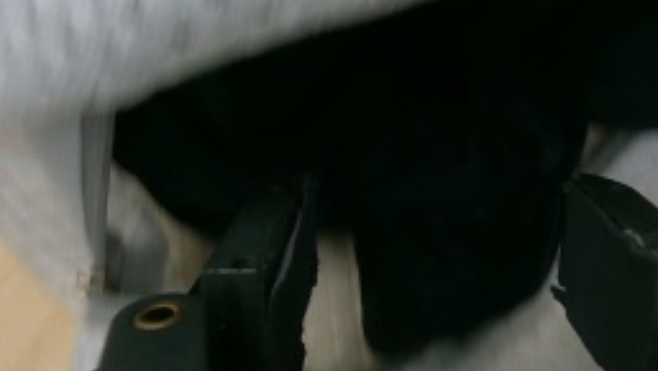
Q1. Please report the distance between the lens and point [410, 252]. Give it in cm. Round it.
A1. 12 centimetres.

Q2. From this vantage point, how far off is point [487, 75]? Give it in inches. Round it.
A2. 5 inches.

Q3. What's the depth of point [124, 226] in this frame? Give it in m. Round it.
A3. 0.14 metres.

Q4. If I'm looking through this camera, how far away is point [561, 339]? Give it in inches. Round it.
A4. 5 inches.

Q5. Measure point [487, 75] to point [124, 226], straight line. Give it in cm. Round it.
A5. 9 centimetres.

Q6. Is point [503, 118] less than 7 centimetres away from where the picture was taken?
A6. No.

